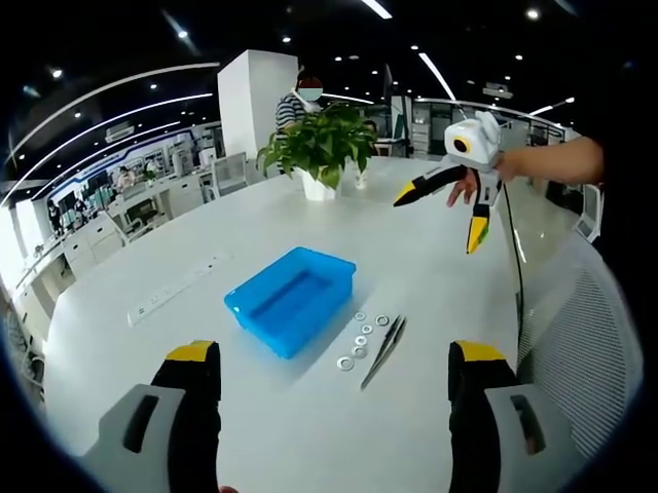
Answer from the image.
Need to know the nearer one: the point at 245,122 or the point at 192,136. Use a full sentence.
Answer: In the depth comparison of the point at 245,122 and the point at 192,136, the closer one is the point at 245,122.
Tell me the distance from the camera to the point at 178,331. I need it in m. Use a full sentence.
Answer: From the lens, the point at 178,331 is about 0.27 meters away.
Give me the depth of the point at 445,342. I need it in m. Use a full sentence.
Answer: The distance from the camera to the point at 445,342 is 0.24 meters.
